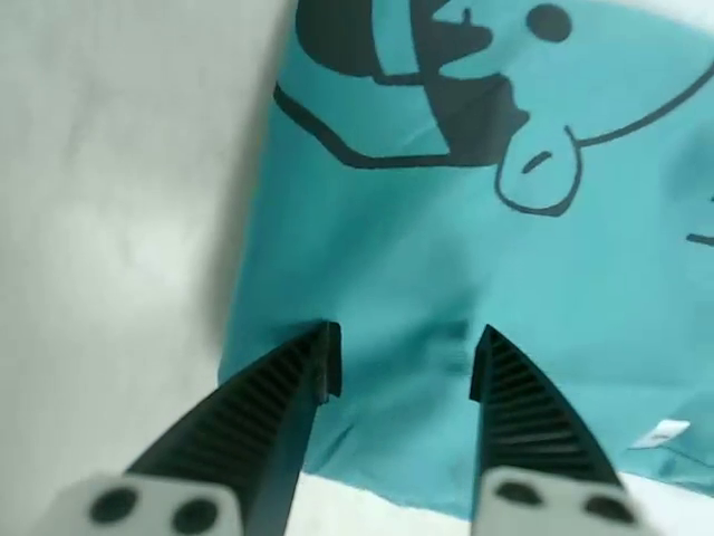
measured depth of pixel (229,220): 5.9 inches
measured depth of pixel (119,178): 5.7 inches
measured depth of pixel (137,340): 6.3 inches
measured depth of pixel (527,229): 5.7 inches
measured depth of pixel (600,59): 5.2 inches
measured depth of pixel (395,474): 6.6 inches
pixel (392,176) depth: 5.5 inches
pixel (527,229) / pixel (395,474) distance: 3.6 inches
